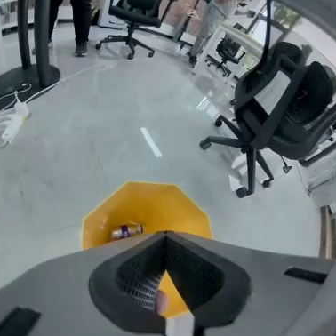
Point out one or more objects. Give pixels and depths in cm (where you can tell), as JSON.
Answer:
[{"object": "bin", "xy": [106, 219]}, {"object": "small bottle", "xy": [126, 231], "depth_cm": 38.9}]

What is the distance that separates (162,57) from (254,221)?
2115 mm

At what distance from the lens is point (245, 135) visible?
0.636m

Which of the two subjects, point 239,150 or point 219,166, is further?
point 239,150

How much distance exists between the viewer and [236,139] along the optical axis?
790mm

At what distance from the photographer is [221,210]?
2.139 ft

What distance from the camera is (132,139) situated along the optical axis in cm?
64.2

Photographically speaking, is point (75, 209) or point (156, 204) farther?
point (75, 209)

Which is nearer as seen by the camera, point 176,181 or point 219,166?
point 176,181

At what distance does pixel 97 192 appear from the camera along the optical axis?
45.4 cm

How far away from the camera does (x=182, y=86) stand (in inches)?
47.71

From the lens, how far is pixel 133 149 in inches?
24.23

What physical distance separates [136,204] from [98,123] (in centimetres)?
50.1

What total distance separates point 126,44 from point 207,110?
4.727 ft

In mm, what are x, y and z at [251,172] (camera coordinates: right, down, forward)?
(499, 29, 739)

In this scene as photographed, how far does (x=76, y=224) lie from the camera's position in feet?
1.221

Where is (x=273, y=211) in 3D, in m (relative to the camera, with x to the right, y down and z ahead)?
(0.808, 0.328, 0.859)

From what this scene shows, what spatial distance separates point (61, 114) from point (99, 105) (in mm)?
211
